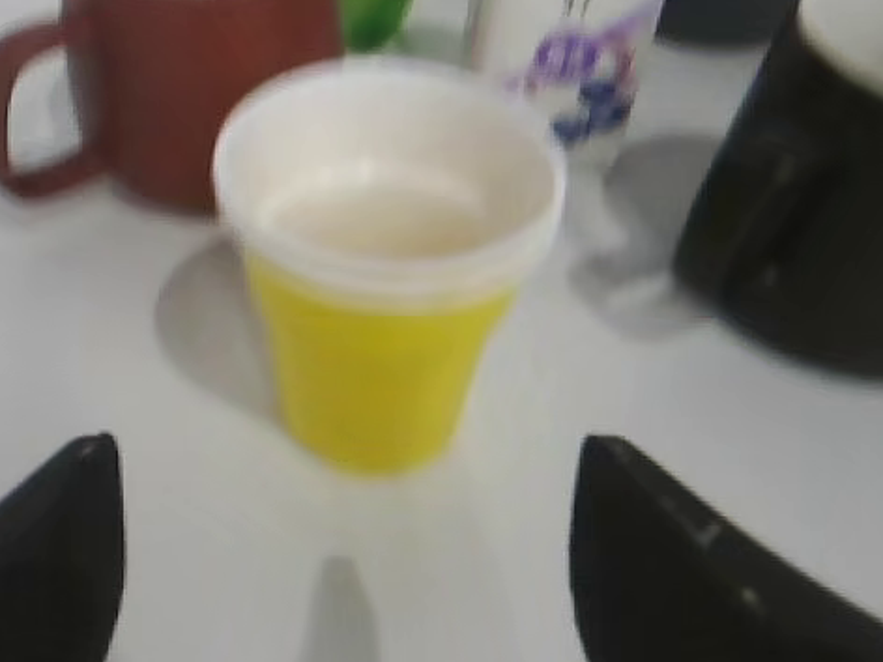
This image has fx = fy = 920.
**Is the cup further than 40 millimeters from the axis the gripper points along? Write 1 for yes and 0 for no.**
0

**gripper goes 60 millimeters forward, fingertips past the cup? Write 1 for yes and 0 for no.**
0

